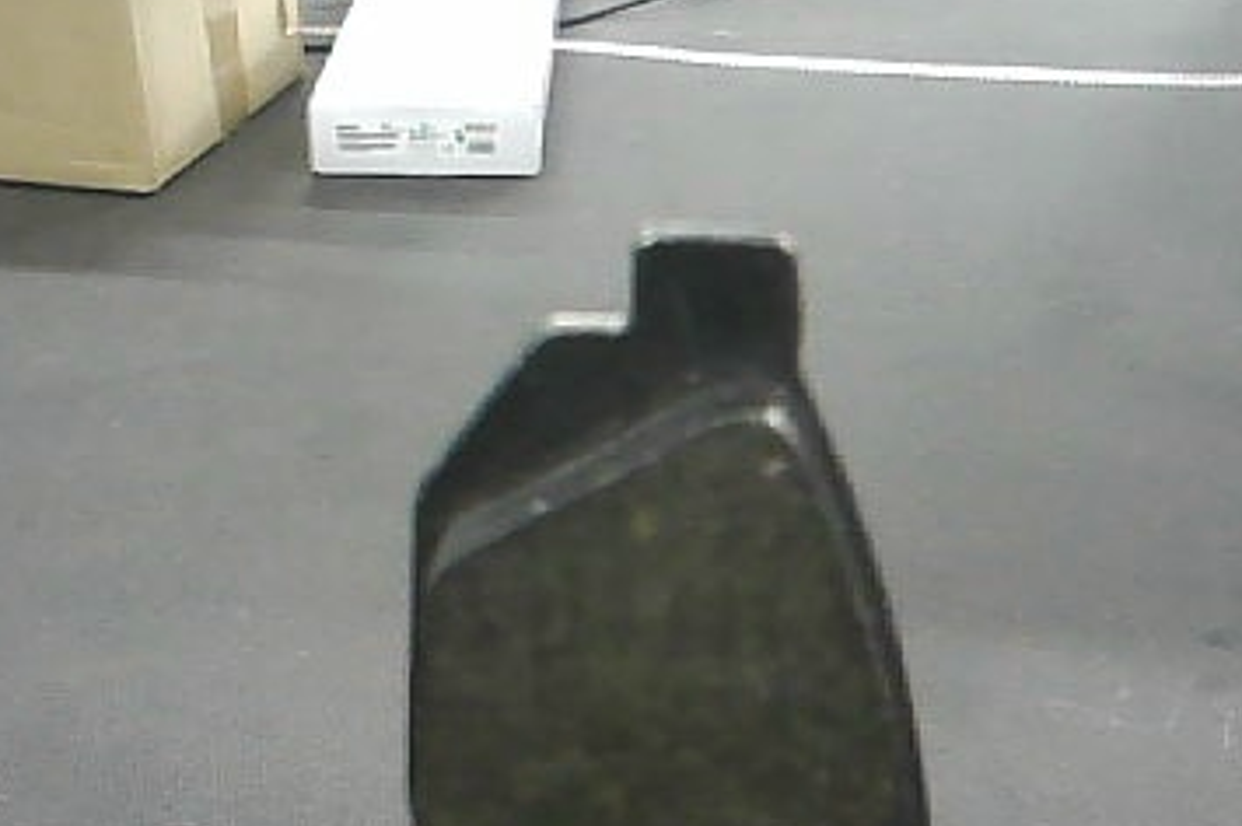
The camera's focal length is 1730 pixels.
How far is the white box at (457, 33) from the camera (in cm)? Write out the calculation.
Real size ≈ 13.8 cm
Edges: (341, 33), (551, 33)
Apparent size = 551 - 341 = 210 px
Depth = focal length · real size / apparent size = 1730 · 13.8 / 210 = 113.7 cm
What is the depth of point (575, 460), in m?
0.111
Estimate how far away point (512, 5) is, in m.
1.198
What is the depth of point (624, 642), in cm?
11.3
